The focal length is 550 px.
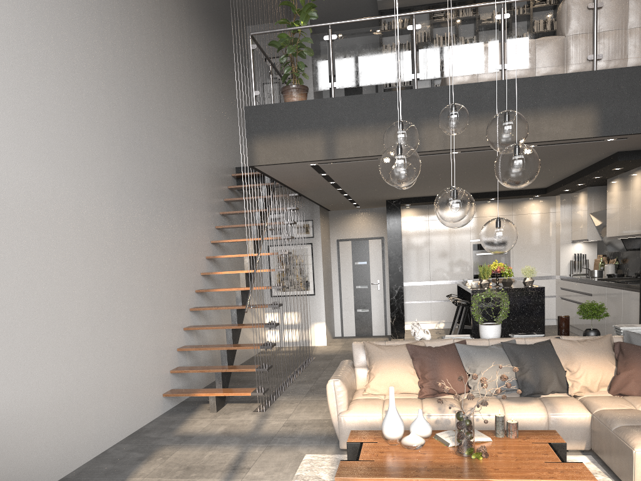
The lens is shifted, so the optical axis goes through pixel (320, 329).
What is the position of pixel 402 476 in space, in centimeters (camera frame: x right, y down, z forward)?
(47, 85, 318)

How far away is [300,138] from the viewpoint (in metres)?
5.61

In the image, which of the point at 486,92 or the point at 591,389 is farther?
the point at 486,92

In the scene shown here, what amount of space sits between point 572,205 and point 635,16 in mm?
4563

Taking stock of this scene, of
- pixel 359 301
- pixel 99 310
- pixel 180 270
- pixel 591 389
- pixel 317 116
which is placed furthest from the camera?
pixel 359 301

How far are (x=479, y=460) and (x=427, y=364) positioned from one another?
1610 millimetres

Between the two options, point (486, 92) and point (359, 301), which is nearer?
point (486, 92)

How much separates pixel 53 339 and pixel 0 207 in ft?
3.54

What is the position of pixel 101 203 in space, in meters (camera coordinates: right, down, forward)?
(-2.04, -1.17, 5.12)

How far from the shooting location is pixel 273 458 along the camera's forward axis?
4.60 m

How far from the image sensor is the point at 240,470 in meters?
4.37

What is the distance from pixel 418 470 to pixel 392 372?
1754mm

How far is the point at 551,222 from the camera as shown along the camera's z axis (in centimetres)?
975

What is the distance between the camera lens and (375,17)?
5.41m

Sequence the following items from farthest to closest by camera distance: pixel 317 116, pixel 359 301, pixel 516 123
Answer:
pixel 359 301 → pixel 317 116 → pixel 516 123

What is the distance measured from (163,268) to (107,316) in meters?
1.34

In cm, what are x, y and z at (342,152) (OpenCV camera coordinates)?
(22, -180, 556)

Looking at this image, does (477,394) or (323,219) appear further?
(323,219)

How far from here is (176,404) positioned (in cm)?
659

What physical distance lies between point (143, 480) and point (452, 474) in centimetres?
244

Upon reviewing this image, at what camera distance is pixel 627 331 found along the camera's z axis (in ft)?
16.1

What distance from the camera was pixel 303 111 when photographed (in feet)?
18.3

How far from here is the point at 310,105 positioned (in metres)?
5.55
